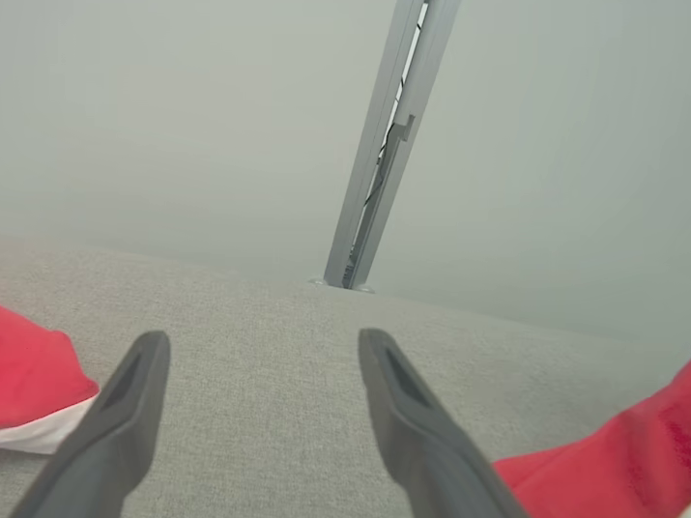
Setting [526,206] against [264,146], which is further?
[526,206]

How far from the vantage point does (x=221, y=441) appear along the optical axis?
22.9cm

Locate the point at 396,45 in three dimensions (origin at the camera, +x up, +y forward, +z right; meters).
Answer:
(0.264, 0.636, 0.060)

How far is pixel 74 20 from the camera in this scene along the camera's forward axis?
57.6 centimetres

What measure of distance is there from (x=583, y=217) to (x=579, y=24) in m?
0.255

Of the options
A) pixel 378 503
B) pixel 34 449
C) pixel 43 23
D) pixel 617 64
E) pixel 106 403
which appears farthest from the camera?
pixel 617 64

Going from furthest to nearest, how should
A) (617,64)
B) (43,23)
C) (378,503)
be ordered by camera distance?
(617,64) → (43,23) → (378,503)

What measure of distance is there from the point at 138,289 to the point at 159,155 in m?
0.359

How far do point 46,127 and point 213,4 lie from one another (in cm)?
28.1

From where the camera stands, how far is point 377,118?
0.670 m

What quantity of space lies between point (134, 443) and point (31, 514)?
0.021 metres

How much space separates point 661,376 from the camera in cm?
45.3

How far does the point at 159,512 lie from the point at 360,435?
11.6 centimetres

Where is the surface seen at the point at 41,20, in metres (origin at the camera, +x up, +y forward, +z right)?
(0.303, 0.571, -0.381)

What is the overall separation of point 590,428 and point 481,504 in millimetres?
313

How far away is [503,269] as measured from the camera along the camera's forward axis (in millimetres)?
777

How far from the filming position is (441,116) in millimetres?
682

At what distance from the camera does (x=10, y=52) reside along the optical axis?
580mm

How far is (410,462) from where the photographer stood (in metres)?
0.077

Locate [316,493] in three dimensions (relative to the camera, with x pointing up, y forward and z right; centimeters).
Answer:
(-11.2, 21.7, -1.3)

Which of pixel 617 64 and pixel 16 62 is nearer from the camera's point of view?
pixel 16 62

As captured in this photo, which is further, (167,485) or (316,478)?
(316,478)

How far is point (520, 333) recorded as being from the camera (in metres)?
0.463
